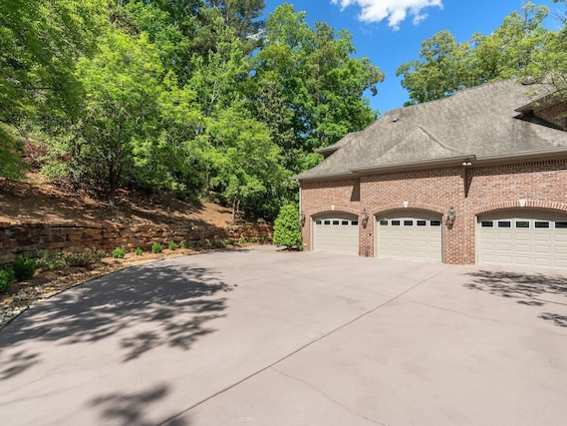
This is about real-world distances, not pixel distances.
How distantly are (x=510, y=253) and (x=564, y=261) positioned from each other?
1495 millimetres

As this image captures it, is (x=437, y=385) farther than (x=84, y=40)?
No

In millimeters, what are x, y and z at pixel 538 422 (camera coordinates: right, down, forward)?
(2349, 1926, 2563)

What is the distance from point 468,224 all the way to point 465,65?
1900cm

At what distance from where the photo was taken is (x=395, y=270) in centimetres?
995

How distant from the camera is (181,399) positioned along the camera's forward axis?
2.99 meters

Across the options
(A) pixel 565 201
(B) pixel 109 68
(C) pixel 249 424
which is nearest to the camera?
(C) pixel 249 424

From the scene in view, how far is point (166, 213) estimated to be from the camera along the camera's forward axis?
1814 centimetres

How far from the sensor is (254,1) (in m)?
32.5

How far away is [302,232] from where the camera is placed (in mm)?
16673

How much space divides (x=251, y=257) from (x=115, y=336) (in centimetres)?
886

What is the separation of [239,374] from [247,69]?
96.7ft

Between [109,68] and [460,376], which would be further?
[109,68]

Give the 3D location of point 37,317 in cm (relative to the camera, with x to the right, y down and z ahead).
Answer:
(-455, 194, 550)

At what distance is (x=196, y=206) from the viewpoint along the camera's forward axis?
21661mm

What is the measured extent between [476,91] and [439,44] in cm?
1500

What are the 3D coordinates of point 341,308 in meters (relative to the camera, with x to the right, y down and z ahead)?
(1.18, 1.95, 5.83)

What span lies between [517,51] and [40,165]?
22283 millimetres

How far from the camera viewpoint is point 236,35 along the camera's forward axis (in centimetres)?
3288

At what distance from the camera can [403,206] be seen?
40.8 feet

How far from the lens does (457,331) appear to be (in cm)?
460

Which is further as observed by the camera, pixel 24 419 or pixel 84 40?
pixel 84 40

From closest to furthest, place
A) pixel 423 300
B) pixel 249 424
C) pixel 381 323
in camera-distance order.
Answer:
pixel 249 424, pixel 381 323, pixel 423 300
